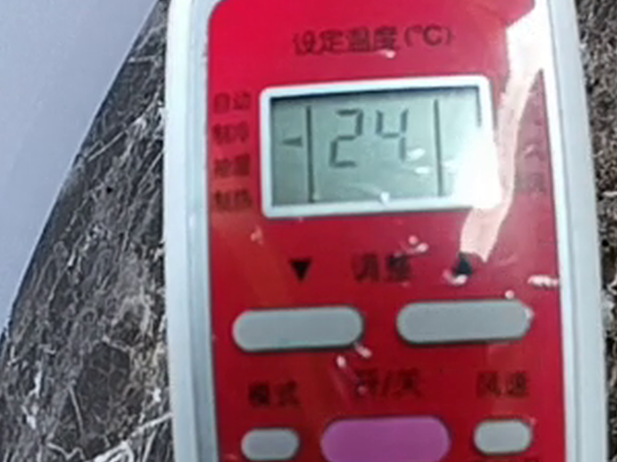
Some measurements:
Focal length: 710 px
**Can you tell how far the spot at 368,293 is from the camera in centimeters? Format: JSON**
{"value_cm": 8.0}

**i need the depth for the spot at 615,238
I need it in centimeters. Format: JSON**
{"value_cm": 27.8}

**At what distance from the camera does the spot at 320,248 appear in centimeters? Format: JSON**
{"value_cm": 8.2}

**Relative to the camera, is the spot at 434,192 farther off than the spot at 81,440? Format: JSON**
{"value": false}

